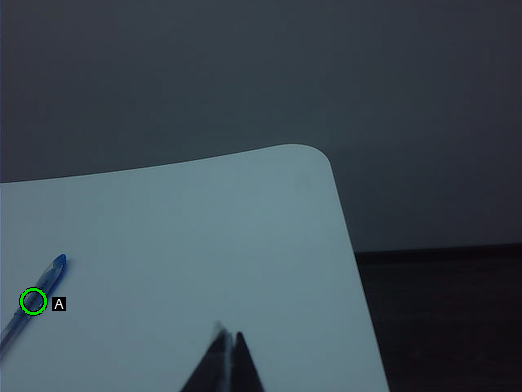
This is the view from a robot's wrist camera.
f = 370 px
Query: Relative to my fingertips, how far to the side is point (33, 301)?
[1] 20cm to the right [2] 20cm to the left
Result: 2
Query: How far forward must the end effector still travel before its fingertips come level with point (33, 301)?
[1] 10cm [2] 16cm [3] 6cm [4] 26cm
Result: 2
